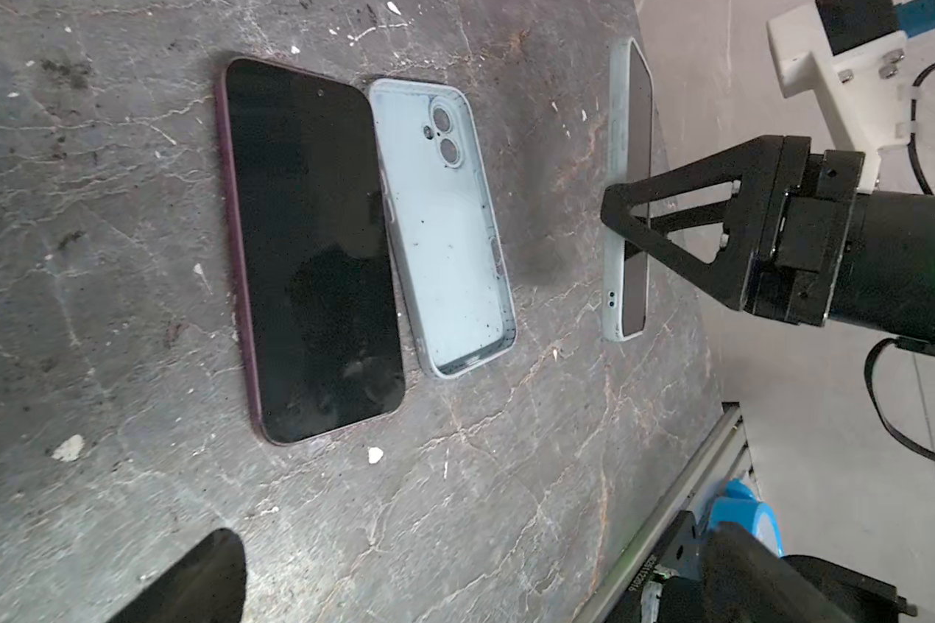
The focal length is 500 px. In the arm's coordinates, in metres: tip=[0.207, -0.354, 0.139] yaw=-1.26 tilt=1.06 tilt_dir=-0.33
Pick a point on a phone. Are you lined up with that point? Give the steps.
Phone: pixel (318, 316)
Spot straight below the gripper: (213, 513)
Gap right in the picture ≈ 0.029 m
Gap up in the picture ≈ 0.070 m
Picture right, in the arm's axes = (cos(yaw), sin(yaw)) = (cos(-1.26), sin(-1.26)) = (0.306, -0.952)
Picture up, in the arm's axes = (-sin(yaw), cos(yaw)) = (0.952, 0.306)
Move = gap right × picture right + gap up × picture up = 0.029 × (0.306, -0.952) + 0.070 × (0.952, 0.306) = (0.076, -0.006) m
Goal = tip + move = (0.207, -0.354) + (0.076, -0.006) = (0.283, -0.360) m
Length of the move = √(0.076² + (-0.006)²) = 0.076 m
Lined up (within 0.02 m)? 0.076 ≥ 0.02, so no
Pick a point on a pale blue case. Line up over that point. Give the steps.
Pale blue case: pixel (445, 245)
Spot straight below the gripper: (213, 513)
Gap right in the picture ≈ 0.104 m
Gap up in the picture ≈ 0.122 m
Picture right, in the arm's axes = (cos(yaw), sin(yaw)) = (cos(-1.26), sin(-1.26)) = (0.306, -0.952)
Picture up, in the arm's axes = (-sin(yaw), cos(yaw)) = (0.952, 0.306)
Move = gap right × picture right + gap up × picture up = 0.104 × (0.306, -0.952) + 0.122 × (0.952, 0.306) = (0.148, -0.062) m
Goal = tip + move = (0.207, -0.354) + (0.148, -0.062) = (0.355, -0.416) m
Length of the move = √(0.148² + (-0.062)²) = 0.160 m
Lined up before the move (within 0.02 m)? 0.160 ≥ 0.02, so no
